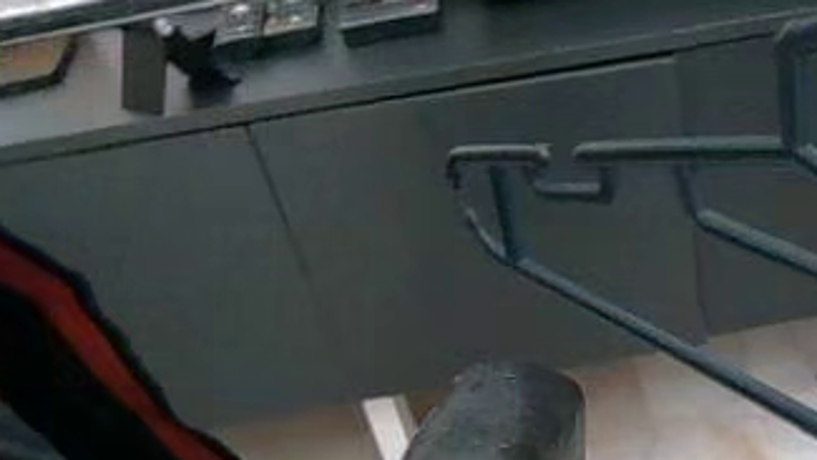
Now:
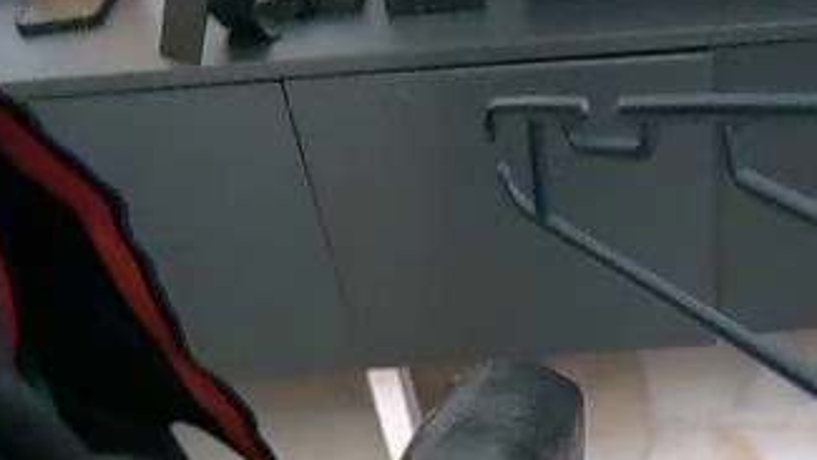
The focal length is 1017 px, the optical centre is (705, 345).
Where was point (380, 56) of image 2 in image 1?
[342, 90]
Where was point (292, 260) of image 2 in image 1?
[275, 300]
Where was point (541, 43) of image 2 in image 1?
[503, 63]
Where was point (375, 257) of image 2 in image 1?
[358, 289]
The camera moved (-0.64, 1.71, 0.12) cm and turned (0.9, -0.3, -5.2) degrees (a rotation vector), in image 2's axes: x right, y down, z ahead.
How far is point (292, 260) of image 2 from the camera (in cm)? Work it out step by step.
In image 1: (275, 300)
Lens distortion: small
Corrected for the turn = (275, 300) rotated by (-0.9, 0.3, 5.2) degrees = (287, 278)
Disparity in y = 278 - 260 = 18 px
Pixels from centre = 278 - 345 = -67 px
Depth = (focal length * move down - pixels from centre * move ahead) / disparity = (1017 * 1.71 - (-67) * 0.12) / 18 = (1739.07 - (-8.04)) / 18 = 1747.11 / 18 = 97.1 cm
